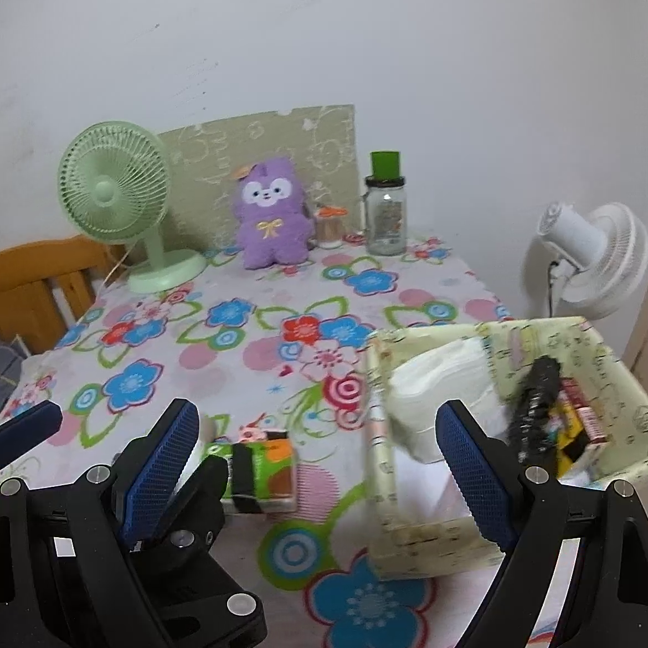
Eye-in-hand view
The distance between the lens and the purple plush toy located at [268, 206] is 58.7 centimeters.
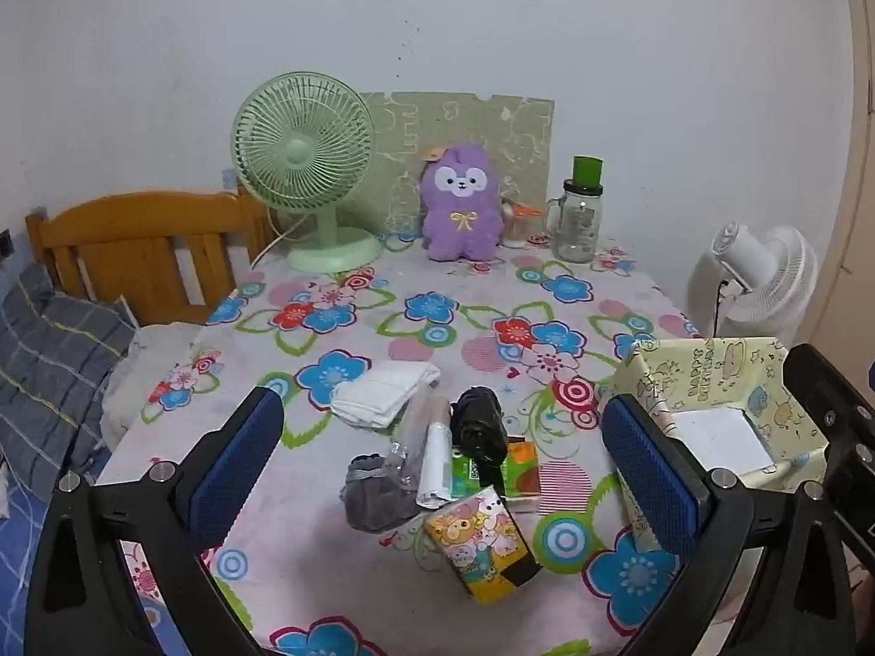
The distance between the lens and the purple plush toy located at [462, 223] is 63.8 centimeters.
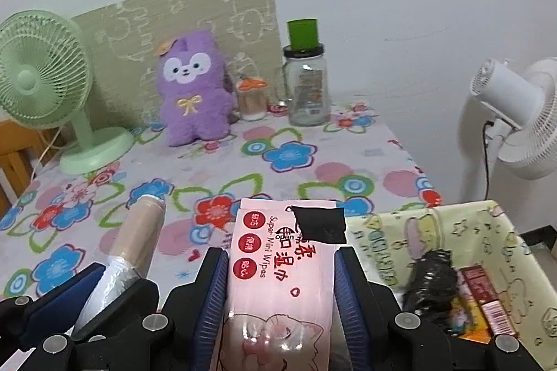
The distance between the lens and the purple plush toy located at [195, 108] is 57.8 centimeters.
